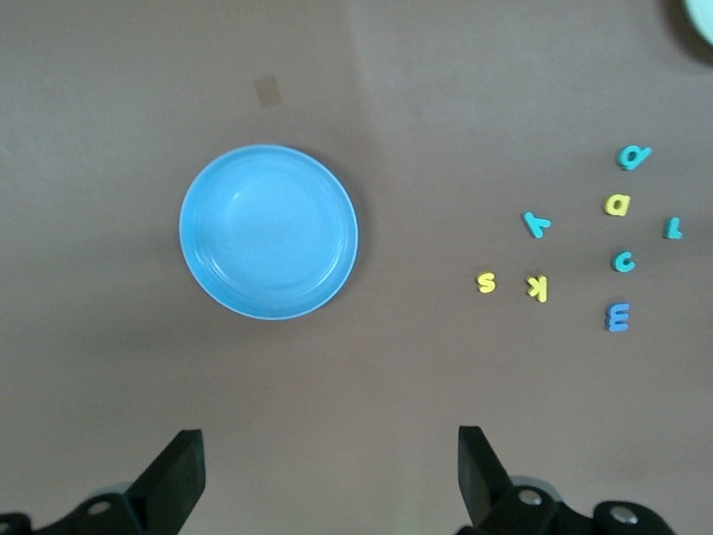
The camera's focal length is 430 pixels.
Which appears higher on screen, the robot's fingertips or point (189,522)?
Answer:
The robot's fingertips
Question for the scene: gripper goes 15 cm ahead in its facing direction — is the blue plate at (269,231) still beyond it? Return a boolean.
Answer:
True
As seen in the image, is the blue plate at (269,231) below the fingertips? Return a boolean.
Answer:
False
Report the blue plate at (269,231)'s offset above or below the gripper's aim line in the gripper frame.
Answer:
Up: 8.0 cm
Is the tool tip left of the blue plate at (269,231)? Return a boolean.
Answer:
False
